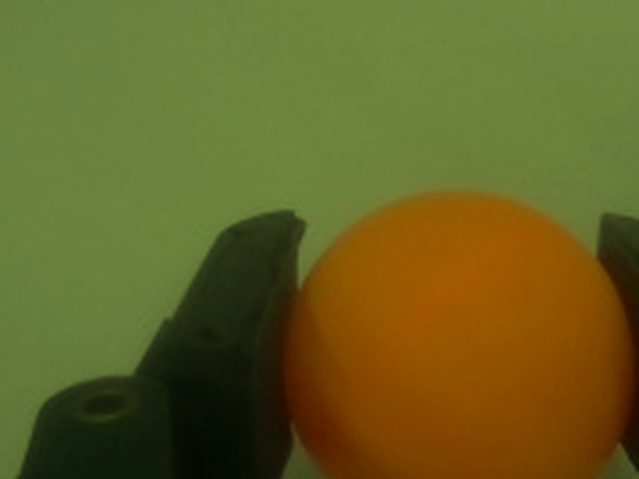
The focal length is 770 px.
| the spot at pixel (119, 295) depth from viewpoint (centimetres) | 14 |
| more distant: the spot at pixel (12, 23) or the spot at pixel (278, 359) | spot at pixel (12, 23) |
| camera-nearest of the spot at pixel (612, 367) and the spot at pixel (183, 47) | spot at pixel (612, 367) |
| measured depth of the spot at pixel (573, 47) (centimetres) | 16 |
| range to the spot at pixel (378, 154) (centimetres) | 15 |
